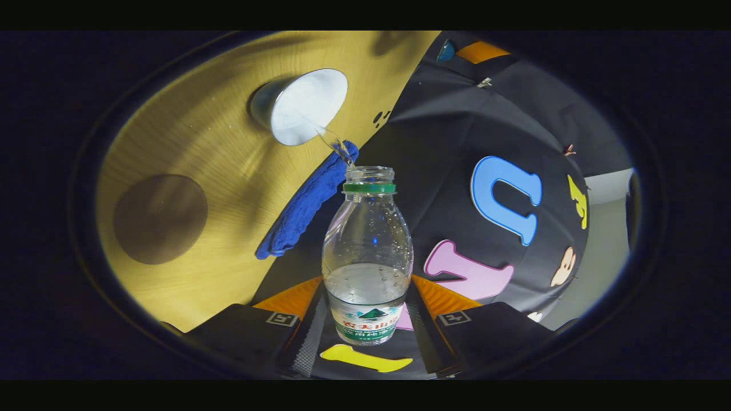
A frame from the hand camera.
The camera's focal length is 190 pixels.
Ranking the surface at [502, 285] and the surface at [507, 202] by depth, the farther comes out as the surface at [507, 202].
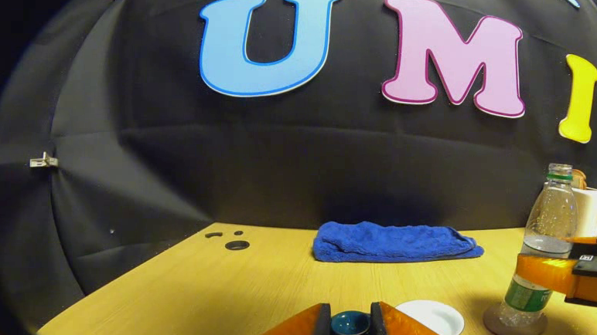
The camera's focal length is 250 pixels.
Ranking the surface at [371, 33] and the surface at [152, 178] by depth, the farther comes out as the surface at [152, 178].
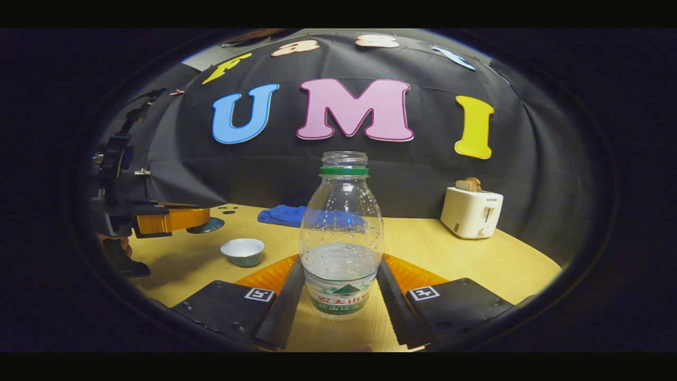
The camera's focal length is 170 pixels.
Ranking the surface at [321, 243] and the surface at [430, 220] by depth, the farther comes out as the surface at [430, 220].
